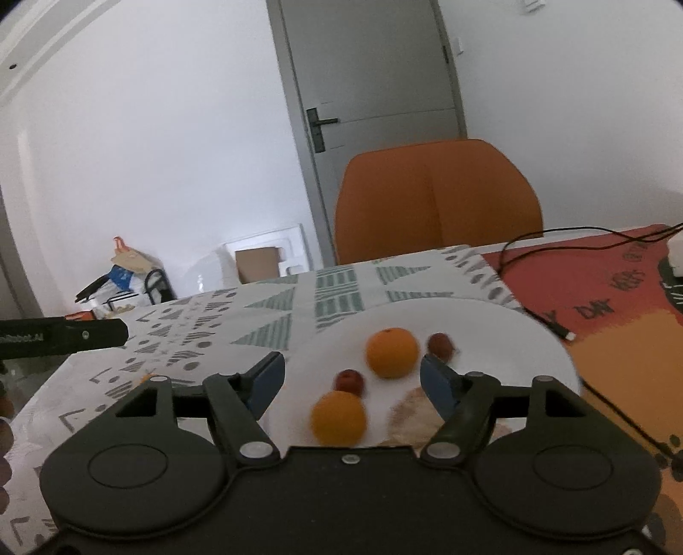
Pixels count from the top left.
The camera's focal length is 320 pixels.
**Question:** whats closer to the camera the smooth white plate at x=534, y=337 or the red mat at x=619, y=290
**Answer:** The smooth white plate is nearer.

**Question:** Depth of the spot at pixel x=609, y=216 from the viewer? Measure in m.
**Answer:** Depth: 0.630 m.

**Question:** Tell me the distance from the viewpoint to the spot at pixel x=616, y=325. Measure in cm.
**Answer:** It's roughly 23.6 cm from the lens.

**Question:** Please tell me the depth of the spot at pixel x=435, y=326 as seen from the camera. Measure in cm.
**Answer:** About 26.4 cm.

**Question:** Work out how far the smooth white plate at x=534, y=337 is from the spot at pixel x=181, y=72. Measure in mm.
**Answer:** Just about 1939 mm.

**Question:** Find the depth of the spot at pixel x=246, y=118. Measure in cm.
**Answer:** 143.5 cm or so.

